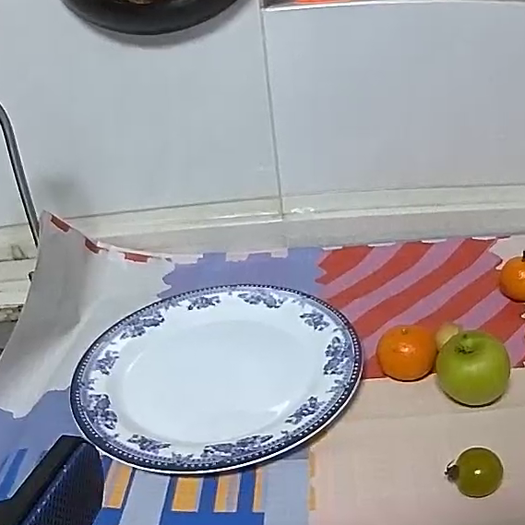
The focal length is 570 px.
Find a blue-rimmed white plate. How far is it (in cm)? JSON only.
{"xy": [217, 379], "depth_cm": 40.9}
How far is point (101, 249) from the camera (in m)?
0.542
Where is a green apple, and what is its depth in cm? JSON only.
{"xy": [473, 367], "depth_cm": 34.9}
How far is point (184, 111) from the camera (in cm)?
51.1
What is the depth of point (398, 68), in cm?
49.4
